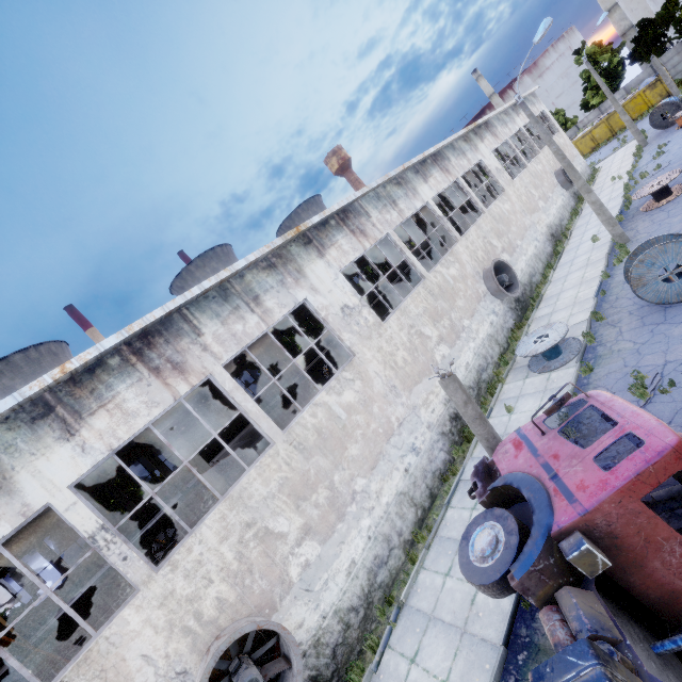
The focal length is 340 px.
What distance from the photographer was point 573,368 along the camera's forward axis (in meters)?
12.0

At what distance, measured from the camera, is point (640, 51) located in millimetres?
43781

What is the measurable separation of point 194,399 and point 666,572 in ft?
76.8

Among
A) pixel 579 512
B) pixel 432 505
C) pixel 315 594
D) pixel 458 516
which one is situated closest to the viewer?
pixel 579 512

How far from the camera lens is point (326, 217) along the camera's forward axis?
1315 cm

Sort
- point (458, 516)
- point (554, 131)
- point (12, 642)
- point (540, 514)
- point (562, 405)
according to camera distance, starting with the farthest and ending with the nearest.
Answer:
point (554, 131), point (12, 642), point (458, 516), point (562, 405), point (540, 514)

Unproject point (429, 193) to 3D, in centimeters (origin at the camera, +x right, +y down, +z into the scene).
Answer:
(462, -766, 1770)

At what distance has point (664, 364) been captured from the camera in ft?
30.9

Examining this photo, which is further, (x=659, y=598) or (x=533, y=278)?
(x=533, y=278)

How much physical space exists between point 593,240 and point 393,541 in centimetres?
1983

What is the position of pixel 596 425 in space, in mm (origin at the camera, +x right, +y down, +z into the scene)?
(7028, 2333, 9391)

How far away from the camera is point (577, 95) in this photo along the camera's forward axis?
224 ft

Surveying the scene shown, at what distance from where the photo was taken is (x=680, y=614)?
468 centimetres

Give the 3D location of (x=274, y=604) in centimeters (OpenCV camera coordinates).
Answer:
(-160, 635, 821)

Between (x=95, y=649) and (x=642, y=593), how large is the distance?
30.6 ft

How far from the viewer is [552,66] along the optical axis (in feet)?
222

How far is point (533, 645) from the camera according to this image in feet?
21.0

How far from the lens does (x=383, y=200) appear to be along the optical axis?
15.5 meters

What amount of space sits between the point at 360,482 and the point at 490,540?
5380mm

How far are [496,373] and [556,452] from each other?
10269 mm

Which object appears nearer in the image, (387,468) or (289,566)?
(289,566)

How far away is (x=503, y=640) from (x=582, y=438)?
5418mm

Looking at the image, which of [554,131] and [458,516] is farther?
[554,131]
